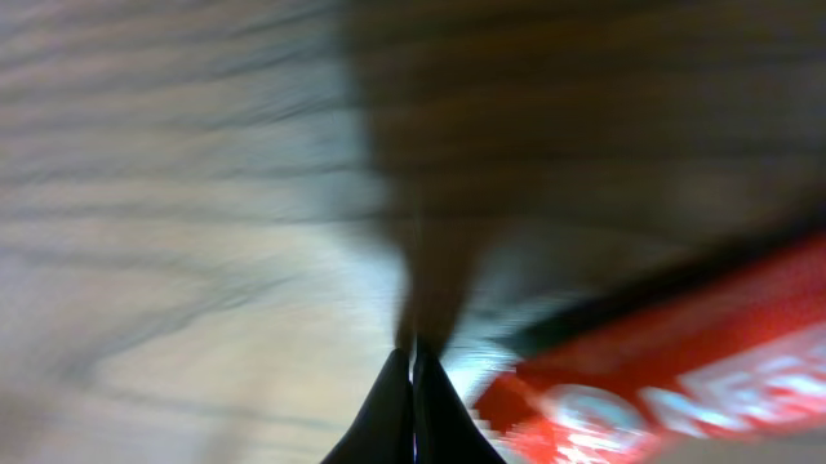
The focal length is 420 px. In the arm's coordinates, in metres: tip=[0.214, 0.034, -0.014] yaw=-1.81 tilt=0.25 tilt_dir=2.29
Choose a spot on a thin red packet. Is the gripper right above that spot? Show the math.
Thin red packet: pixel (704, 367)
Going straight down, the gripper lands at: (410, 369)
Error right in the picture ~ 0.055 m
Error up in the picture ~ 0.020 m
Picture right, in the arm's axes = (cos(yaw), sin(yaw)) = (cos(-1.81), sin(-1.81)) = (-0.237, -0.972)
Picture up, in the arm's axes = (-sin(yaw), cos(yaw)) = (0.972, -0.237)
Move = error right * picture right + error up * picture up = 0.055 * (-0.237, -0.972) + 0.020 * (0.972, -0.237) = (0.006, -0.058) m
Target = tip + move = (0.214, 0.034) + (0.006, -0.058) = (0.220, -0.024) m
Length of the move = sqrt(0.006**2 + (-0.058)**2) = 0.058 m
Lined up (within 0.02 m)? 0.058 >= 0.02, so no
